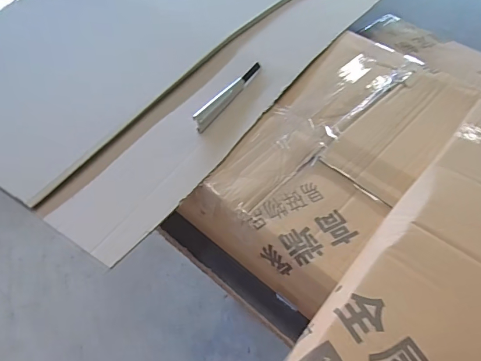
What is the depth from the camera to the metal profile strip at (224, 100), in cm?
68.5
